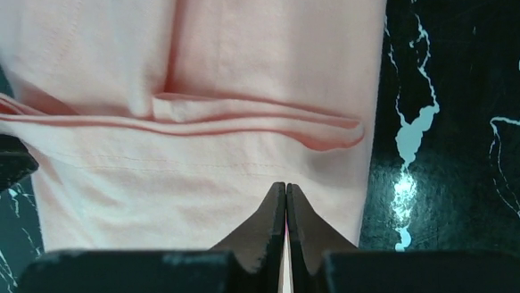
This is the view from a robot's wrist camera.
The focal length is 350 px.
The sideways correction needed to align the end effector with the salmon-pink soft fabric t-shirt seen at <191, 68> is 4.4 cm to the left.
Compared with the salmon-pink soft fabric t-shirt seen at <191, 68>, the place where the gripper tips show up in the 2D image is lower.
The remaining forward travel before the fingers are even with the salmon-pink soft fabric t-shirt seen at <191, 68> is 5.3 cm.
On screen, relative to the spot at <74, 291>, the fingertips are higher.
